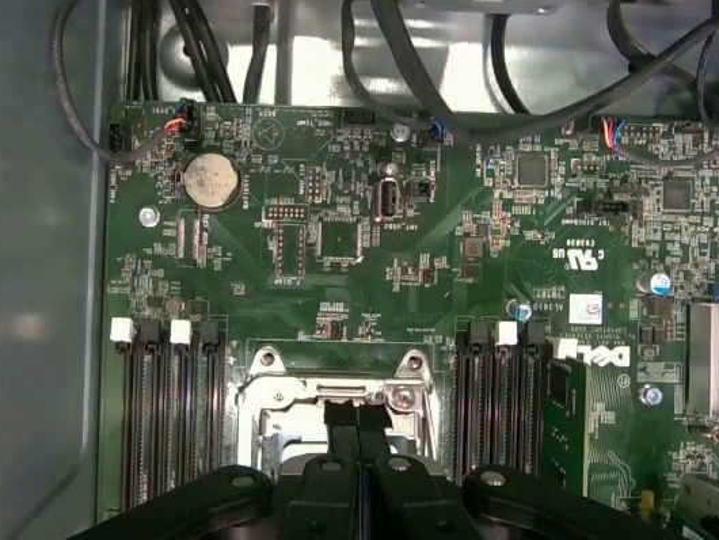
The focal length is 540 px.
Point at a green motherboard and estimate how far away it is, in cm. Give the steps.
Location: (307, 258)
Edges: (105, 312), (687, 312)
Apparent size = 687 - 105 = 582 px
Actual size ≈ 22.8 cm
Depth = focal length * actual size / apparent size = 540 * 22.8 / 582 = 21.2 cm
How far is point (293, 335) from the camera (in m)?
0.21
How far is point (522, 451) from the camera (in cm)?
20.4
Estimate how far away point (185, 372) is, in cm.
20.2
